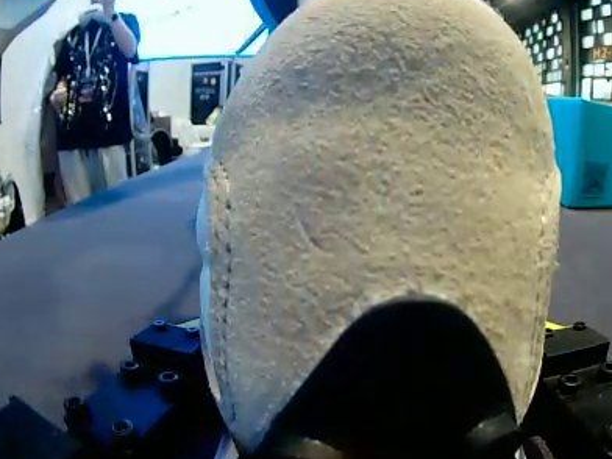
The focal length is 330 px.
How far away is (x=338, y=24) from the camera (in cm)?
5.0

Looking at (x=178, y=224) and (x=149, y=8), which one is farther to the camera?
(x=149, y=8)

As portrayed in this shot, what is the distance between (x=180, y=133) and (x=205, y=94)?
0.856 m

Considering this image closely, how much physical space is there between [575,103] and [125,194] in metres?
0.600

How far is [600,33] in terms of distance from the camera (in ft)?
10.706

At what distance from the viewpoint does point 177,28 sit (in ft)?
5.195

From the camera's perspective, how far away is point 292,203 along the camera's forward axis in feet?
0.176

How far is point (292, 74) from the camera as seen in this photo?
2.09 inches

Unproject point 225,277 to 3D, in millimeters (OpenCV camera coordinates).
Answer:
(-15, 9, 58)

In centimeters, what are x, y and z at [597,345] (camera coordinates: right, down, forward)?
(7.5, 3.6, 5.9)

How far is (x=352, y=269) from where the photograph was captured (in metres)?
0.051

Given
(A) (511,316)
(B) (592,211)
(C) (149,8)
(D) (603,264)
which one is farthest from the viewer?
(C) (149,8)

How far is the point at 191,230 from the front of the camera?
0.290 metres

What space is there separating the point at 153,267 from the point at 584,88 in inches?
276.03

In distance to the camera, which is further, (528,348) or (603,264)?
(603,264)

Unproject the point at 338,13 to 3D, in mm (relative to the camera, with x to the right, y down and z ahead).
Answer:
(4, -39, 50)

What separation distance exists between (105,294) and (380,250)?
7.81 inches

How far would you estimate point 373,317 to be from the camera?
48mm

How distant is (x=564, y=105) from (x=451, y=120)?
412 millimetres

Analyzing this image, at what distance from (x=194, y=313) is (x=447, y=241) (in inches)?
6.15

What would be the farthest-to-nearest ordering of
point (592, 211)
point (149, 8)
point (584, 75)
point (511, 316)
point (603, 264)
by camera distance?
point (584, 75) > point (149, 8) > point (592, 211) > point (603, 264) > point (511, 316)

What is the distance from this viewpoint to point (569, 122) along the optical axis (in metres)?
0.296
